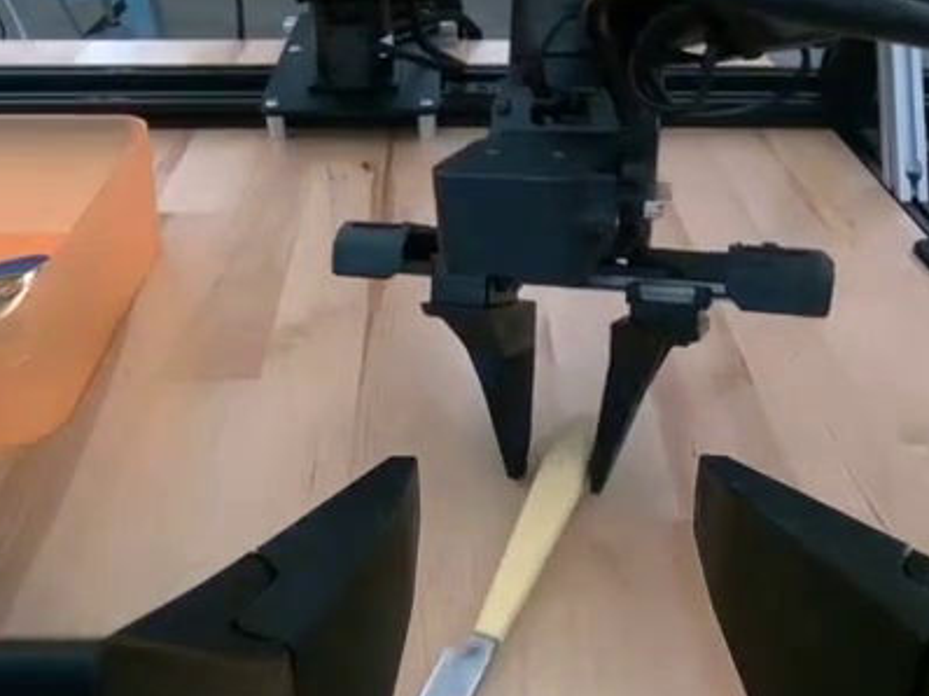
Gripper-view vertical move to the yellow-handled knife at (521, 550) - Down
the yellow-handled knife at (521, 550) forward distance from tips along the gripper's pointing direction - 14cm
